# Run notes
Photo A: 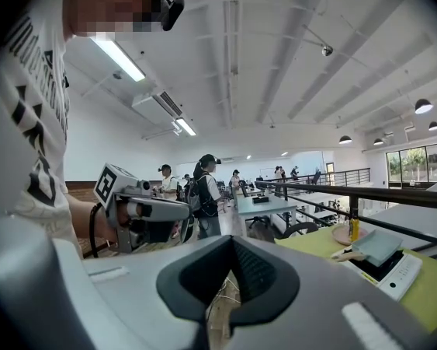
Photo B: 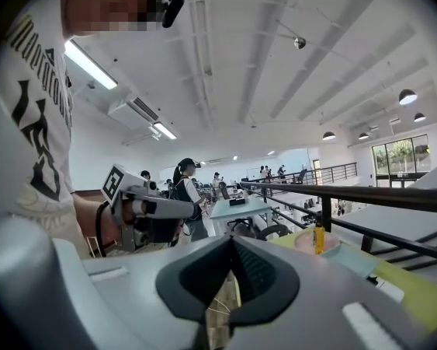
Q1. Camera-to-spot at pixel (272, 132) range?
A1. Approximately 4.73 meters.

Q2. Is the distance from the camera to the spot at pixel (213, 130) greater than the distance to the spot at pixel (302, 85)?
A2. Yes

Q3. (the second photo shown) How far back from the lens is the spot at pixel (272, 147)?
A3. Approximately 4.83 meters.

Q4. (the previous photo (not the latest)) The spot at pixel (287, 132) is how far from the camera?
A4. 4.51 meters, roughly.

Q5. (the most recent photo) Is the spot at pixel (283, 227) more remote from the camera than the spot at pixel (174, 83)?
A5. No

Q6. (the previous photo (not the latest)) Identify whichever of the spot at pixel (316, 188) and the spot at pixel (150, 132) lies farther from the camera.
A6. The more distant is the spot at pixel (150, 132).

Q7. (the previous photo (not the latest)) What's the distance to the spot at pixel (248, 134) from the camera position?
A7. About 4.78 meters from the camera.

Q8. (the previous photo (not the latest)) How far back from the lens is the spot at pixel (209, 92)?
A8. Its depth is about 2.80 meters.

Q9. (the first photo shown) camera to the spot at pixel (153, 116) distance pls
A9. Around 2.50 meters.

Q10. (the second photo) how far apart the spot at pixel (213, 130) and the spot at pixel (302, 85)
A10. Somewhere around 3.69 meters.

